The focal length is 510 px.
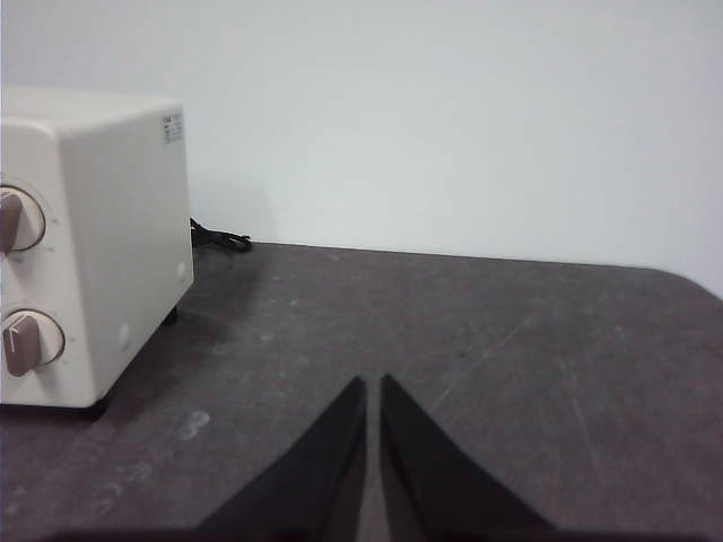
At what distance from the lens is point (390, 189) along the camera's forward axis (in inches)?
28.11

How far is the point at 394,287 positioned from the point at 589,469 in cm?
32.0

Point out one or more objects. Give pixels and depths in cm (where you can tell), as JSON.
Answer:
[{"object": "oven", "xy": [90, 250], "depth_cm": 30.8}, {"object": "black cord", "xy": [221, 237]}]

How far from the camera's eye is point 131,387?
397 millimetres

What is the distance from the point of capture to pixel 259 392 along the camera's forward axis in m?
0.405

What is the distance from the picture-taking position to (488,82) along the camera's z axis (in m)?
0.665

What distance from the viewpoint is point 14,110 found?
305mm

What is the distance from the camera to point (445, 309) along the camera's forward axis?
0.578 metres

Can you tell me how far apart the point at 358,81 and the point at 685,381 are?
499 mm

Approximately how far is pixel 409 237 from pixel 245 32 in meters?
0.344

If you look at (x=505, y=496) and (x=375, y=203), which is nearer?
(x=505, y=496)

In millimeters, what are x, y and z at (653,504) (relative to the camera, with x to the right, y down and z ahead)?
(182, 151, 328)

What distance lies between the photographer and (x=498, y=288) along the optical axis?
649mm

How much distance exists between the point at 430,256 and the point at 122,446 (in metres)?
0.494

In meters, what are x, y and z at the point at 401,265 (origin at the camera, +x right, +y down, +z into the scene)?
(0.043, -0.005, 0.696)

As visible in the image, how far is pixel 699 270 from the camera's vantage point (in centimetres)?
77.1

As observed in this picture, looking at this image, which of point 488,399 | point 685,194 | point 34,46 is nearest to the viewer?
point 488,399

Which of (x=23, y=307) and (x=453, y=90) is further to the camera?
(x=453, y=90)
